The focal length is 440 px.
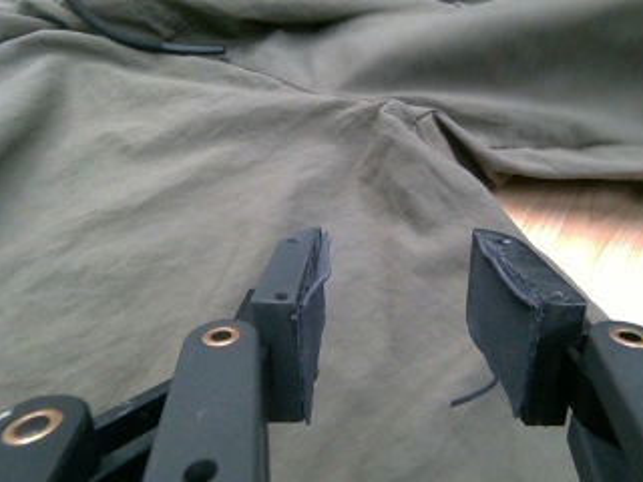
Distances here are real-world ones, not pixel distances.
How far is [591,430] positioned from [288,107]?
0.214 meters

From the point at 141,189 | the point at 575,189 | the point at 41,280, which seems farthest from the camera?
the point at 575,189

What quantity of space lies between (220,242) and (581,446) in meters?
0.152

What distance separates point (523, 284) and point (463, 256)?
0.103m

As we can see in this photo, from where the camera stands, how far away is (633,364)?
2.26 inches

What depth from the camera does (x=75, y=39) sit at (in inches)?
9.97

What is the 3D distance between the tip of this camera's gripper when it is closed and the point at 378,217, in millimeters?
85

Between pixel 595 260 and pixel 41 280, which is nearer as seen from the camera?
pixel 41 280

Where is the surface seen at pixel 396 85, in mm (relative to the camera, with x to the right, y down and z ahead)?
(46, -93, 258)

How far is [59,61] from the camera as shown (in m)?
0.249

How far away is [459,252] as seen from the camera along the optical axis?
0.581 feet

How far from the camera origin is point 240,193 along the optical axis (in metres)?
0.203

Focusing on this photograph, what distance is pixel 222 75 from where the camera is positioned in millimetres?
260

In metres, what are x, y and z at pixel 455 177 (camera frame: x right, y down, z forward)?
(0.060, -0.028, 0.191)

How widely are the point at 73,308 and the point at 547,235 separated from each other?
0.212m

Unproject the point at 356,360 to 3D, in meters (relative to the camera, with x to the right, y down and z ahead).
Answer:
(0.013, 0.043, 0.157)

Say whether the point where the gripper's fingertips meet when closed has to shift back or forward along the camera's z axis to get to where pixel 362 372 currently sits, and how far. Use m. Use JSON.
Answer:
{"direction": "forward", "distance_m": 0.042}

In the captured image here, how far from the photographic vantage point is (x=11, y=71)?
0.789ft

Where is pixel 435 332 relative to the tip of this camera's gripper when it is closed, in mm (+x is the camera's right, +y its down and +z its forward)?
(23, 27, 49)

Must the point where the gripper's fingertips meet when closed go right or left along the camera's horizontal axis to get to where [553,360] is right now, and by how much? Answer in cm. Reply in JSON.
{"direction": "right", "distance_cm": 1.9}

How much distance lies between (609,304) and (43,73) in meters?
0.307

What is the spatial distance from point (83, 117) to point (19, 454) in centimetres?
21.0

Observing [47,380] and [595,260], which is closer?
[47,380]

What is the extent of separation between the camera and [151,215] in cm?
19.3

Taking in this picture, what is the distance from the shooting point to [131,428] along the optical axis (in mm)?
67

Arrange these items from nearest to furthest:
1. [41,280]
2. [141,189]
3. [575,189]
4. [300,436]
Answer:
[300,436] < [41,280] < [141,189] < [575,189]

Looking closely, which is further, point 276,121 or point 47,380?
point 276,121
